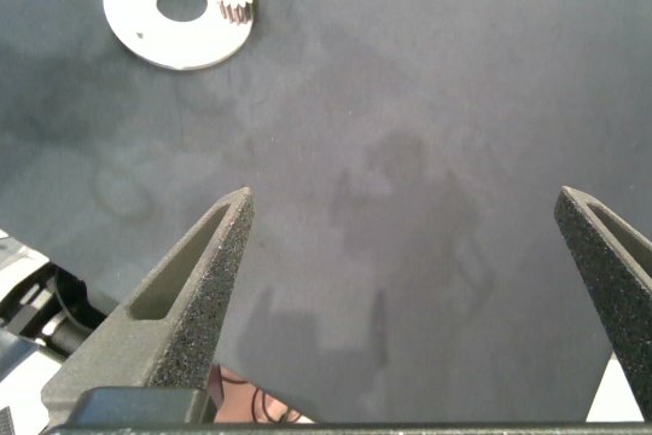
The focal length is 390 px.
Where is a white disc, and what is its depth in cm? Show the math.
Position in the image: (182, 46)
Opposite edges: (115, 35), (248, 35)
Span in pixels = 248 − 115 = 133 px
Actual span ≈ 12.0 cm
Distance = focal length × actual span ÷ span in pixels = 390 × 12.0 ÷ 133 = 35.2 cm
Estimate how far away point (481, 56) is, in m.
0.443
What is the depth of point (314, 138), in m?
0.391
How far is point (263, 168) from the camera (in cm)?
37.7
